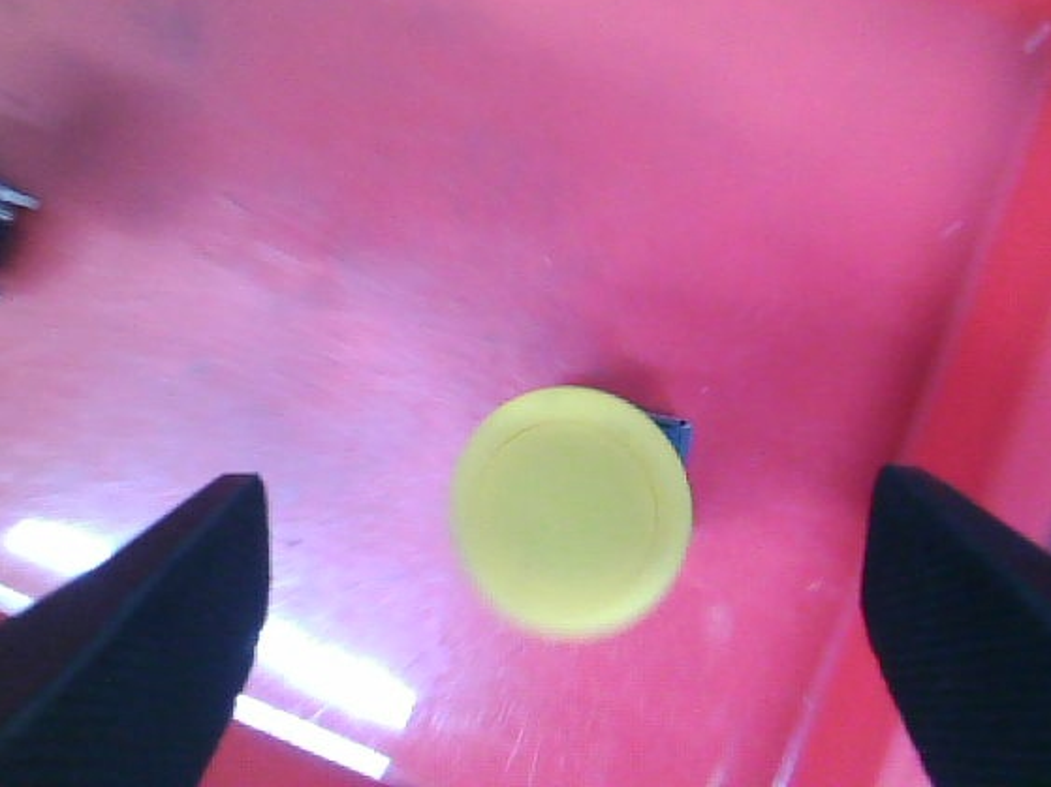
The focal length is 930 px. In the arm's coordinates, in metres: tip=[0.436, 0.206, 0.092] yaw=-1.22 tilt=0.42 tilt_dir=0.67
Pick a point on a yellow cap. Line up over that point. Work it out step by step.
Yellow cap: at (574, 509)
Where the gripper would land: (589, 498)
Gap right in the image ≈ -0.003 m
Gap up in the image ≈ -0.002 m
Image right, in the arm's axes = (cos(yaw), sin(yaw)) = (cos(-1.22), sin(-1.22)) = (0.344, -0.939)
Image up, in the arm's axes = (-sin(yaw), cos(yaw)) = (0.939, 0.344)
Move = gap right * image right + gap up * image up = -0.003 * (0.344, -0.939) + (-0.002) * (0.939, 0.344) = (-0.003, 0.002) m
Goal = tip + move = (0.436, 0.206) + (-0.003, 0.002) = (0.433, 0.208) m
Length of the move = sqrt((-0.003)^2 + 0.002^2) = 0.004 m
Already lined up (within 0.02 m)? 0.004 < 0.02, so yes
